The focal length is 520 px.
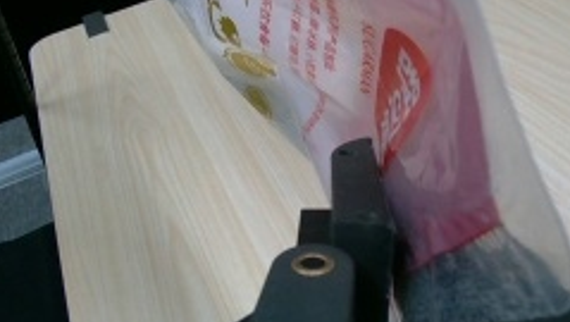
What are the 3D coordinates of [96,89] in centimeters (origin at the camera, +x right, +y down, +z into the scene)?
(-15.8, -6.1, 45.5)

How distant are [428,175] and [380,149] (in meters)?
0.02

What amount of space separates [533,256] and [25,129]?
1.54m

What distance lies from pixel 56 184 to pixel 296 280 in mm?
349

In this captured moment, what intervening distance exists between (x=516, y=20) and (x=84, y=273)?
0.37 metres

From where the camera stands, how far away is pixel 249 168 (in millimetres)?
353

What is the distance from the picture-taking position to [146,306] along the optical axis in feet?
0.97

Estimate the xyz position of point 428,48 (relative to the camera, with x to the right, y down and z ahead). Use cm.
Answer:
(2.3, -1.8, 8.0)

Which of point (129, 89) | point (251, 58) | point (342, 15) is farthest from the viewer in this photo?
point (129, 89)

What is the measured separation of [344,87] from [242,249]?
20.7cm

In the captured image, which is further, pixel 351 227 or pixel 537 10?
pixel 537 10

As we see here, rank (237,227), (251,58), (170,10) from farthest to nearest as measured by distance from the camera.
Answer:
(170,10)
(237,227)
(251,58)

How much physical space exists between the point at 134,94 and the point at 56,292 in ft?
0.53

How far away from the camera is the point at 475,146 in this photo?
0.230 ft

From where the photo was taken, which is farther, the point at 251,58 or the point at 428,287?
the point at 251,58

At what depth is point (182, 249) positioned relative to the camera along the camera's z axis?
31.7cm

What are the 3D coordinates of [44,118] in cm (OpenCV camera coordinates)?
(-19.4, -3.5, 44.0)

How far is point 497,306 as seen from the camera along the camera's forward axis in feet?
0.21

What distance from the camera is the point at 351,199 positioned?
3.34 inches

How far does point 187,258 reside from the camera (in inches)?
12.28

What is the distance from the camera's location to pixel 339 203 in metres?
0.08

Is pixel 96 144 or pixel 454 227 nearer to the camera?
pixel 454 227

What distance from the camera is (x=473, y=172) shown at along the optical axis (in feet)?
0.23
